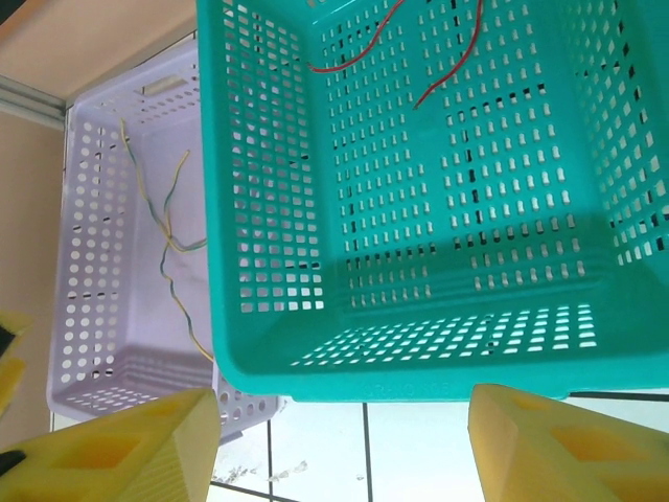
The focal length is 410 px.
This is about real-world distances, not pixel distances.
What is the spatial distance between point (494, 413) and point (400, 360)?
13.7 cm

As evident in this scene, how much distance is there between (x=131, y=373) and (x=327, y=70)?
39.9 centimetres

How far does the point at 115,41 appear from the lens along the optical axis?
555 mm

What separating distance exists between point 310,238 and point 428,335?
133 millimetres

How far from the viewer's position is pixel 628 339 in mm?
164

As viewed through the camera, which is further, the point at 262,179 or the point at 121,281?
the point at 121,281

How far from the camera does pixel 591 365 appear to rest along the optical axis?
15.9cm

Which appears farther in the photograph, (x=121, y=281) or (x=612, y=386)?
(x=121, y=281)

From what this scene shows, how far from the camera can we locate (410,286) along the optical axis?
0.309m

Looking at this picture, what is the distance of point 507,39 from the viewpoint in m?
0.287

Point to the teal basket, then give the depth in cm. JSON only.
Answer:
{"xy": [418, 303], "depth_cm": 30.4}

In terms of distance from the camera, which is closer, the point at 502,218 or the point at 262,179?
the point at 502,218

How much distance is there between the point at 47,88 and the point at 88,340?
0.459 m

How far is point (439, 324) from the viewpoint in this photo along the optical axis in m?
0.269

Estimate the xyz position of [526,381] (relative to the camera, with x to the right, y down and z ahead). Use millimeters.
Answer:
(80, 52, 170)

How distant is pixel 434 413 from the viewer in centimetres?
29.3

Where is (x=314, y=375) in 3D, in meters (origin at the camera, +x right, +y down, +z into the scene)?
(-0.011, 0.066, 0.225)

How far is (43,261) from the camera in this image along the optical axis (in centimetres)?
65.7
